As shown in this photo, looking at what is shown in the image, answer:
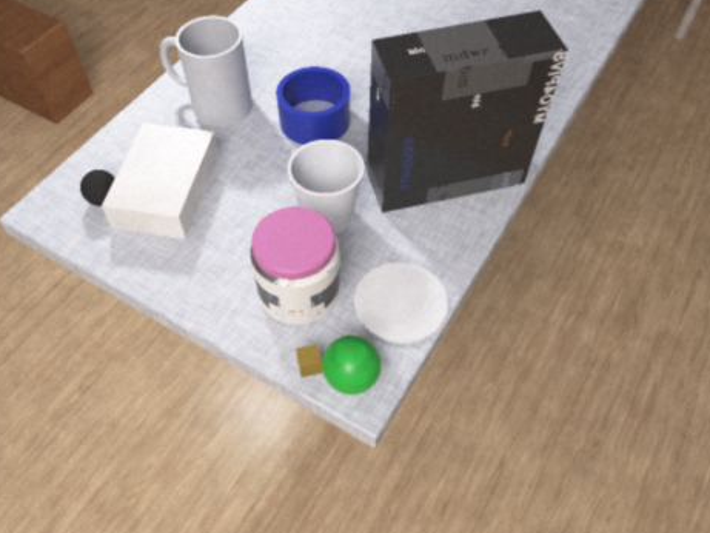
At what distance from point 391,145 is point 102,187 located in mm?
331

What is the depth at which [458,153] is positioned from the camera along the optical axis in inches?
28.06

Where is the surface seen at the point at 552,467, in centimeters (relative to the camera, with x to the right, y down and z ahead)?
(38.2, 39.0, 128.1)

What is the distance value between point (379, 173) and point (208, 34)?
293 millimetres

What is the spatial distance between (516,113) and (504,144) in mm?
42

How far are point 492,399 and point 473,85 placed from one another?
0.87 m

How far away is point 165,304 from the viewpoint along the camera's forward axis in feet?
2.26

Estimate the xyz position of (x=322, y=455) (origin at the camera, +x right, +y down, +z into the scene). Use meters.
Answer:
(-0.064, 0.373, 1.288)

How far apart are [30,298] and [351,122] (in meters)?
1.02

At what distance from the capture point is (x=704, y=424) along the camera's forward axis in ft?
4.38

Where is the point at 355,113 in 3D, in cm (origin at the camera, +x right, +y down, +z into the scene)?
(0.0, -19.9, 85.8)

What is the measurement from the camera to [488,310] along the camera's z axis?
4.873 feet

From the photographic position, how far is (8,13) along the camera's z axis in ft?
5.64

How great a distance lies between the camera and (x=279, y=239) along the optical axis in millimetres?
620

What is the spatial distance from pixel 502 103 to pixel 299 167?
0.22 meters

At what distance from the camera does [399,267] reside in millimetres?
713

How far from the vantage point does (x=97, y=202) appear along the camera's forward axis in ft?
2.44

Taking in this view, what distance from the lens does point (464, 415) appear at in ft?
4.40
